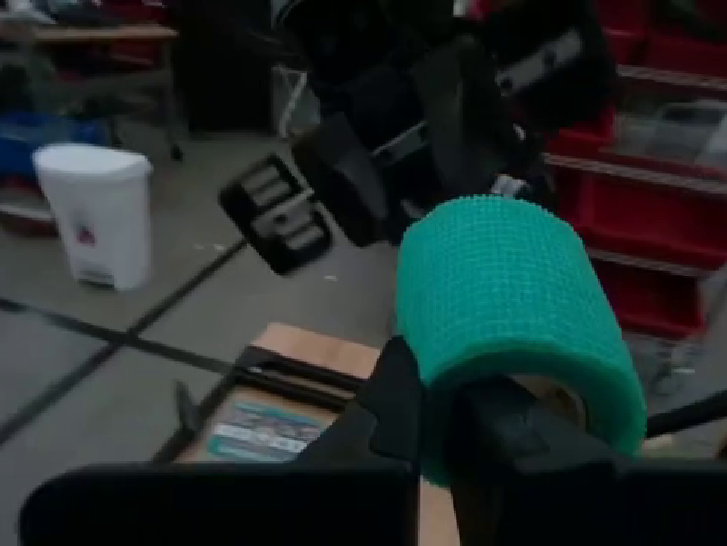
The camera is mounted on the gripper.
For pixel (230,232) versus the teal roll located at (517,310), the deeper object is pixel (230,232).
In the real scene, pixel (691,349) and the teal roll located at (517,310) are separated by 2325 mm, point to point.
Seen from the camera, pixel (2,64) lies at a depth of 3067 mm.
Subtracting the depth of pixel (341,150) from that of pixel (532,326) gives -129 mm.
